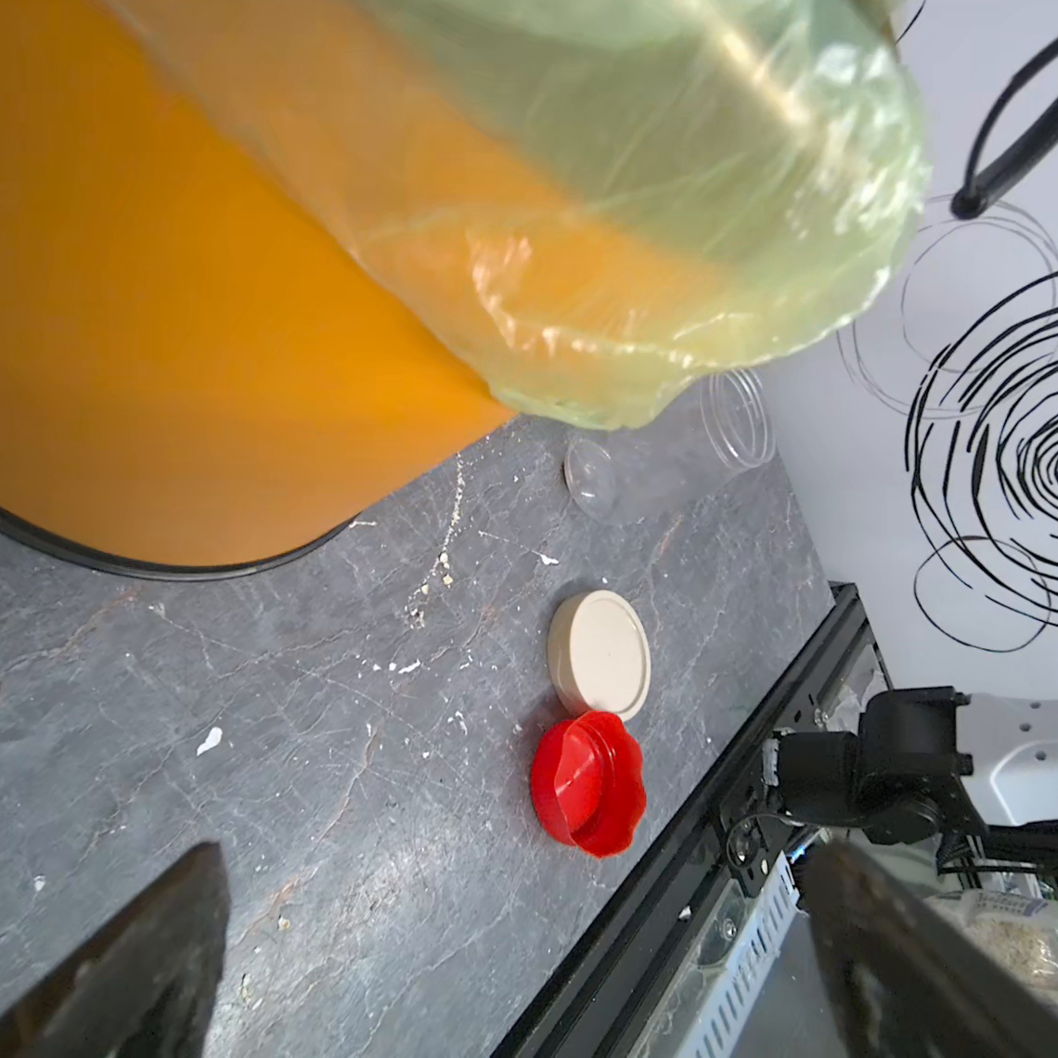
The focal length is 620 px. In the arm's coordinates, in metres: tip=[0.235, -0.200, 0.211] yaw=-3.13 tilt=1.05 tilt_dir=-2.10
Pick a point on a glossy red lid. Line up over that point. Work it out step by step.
Glossy red lid: pixel (589, 793)
Spot straight below the gripper: (159, 806)
Offset right in the picture ≈ 0.237 m
Offset up in the picture ≈ -0.003 m
Picture right, in the arm's axes = (cos(yaw), sin(yaw)) = (cos(-3.13), sin(-3.13)) = (-1.000, -0.012)
Picture up, in the arm's axes = (-sin(yaw), cos(yaw)) = (0.012, -1.000)
Move = offset right × picture right + offset up × picture up = 0.237 × (-1.000, -0.012) + (-0.003) × (0.012, -1.000) = (-0.237, 0.000) m
Goal = tip + move = (0.235, -0.200) + (-0.237, 0.000) = (-0.002, -0.200) m
Distance to move = √((-0.237)² + 0.000²) = 0.237 m
Already lined up (within 0.02 m)? 0.237 ≥ 0.02, so no
